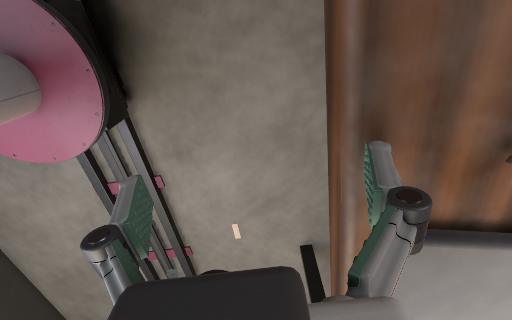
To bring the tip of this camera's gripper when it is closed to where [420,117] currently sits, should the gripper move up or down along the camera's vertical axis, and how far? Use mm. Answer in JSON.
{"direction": "up", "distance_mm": 35}

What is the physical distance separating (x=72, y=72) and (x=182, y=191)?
2.078ft

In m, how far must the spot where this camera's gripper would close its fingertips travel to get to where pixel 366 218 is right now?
0.10

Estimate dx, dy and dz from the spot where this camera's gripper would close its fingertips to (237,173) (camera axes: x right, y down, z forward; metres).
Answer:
(-0.079, 0.050, 0.925)

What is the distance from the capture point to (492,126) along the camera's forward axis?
15.3 centimetres

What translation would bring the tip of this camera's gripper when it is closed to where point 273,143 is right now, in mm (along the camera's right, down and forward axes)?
(74, -77, 857)

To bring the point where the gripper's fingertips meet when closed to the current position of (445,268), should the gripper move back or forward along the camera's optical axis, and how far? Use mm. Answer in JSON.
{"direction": "forward", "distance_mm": 34}

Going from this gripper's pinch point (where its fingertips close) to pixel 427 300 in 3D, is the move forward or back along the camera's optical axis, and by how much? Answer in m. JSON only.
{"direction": "forward", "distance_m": 0.054}

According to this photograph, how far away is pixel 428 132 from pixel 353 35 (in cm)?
7.9

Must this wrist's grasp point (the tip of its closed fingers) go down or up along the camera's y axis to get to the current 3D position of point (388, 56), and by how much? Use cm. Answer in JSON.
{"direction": "up", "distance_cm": 6.5}

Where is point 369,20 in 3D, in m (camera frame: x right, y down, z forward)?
(0.058, -0.071, 0.125)

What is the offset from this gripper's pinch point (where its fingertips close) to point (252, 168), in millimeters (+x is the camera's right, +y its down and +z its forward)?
(-13, 28, 914)

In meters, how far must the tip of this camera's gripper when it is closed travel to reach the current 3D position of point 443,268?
0.17

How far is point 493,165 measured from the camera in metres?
0.17

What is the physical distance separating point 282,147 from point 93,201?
2.994ft

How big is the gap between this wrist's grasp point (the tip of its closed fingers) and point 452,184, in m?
0.14

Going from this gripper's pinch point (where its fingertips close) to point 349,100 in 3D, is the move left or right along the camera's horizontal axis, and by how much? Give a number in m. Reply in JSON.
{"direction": "right", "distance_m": 0.058}

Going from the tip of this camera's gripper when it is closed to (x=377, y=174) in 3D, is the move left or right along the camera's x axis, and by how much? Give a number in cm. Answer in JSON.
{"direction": "right", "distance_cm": 5.9}

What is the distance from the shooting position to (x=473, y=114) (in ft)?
0.49

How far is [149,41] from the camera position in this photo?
32.67 inches
